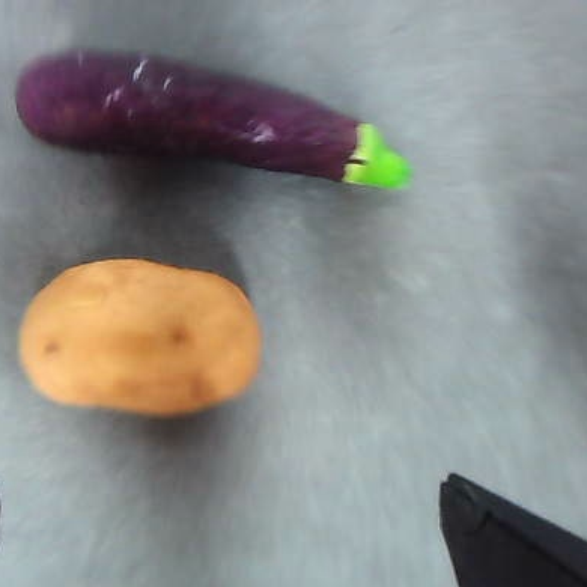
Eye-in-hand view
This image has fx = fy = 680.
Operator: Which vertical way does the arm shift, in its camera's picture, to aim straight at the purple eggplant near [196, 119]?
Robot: up
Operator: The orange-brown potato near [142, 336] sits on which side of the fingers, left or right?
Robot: left
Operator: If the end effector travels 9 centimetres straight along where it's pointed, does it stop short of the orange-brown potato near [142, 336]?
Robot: yes
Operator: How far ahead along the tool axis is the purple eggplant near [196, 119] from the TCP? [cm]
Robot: 19.5
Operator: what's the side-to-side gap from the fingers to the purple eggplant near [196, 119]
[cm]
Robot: 1.0 left
